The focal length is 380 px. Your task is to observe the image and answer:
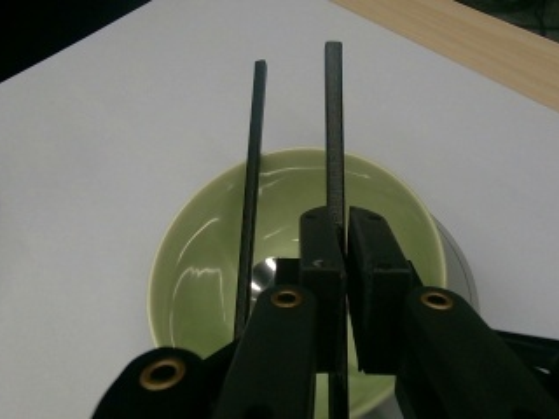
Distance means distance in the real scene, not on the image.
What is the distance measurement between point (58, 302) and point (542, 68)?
411 mm

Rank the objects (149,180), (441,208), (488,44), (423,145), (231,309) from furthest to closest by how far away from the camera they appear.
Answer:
1. (488,44)
2. (149,180)
3. (423,145)
4. (441,208)
5. (231,309)

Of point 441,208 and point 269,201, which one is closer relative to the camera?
point 269,201

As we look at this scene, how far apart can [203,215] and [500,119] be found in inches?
8.57

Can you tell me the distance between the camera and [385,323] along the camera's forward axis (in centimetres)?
7.3

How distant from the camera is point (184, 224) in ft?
0.592

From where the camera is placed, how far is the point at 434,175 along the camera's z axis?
0.246 metres

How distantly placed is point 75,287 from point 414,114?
0.859ft

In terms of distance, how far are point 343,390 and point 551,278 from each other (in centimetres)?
18.0

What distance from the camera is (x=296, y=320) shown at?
6.5 centimetres

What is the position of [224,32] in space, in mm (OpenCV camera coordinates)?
(-53, -172, 371)

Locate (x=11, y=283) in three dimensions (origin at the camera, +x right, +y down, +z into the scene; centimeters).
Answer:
(-17.8, 4.9, 26.2)

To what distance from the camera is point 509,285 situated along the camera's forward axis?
0.201 meters

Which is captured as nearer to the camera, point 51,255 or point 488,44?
point 51,255

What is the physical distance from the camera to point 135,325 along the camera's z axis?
0.752ft

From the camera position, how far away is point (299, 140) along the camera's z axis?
28.3 cm

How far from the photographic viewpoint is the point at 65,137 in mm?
328

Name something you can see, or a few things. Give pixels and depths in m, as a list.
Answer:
- pale green bowl [201, 262]: 0.190 m
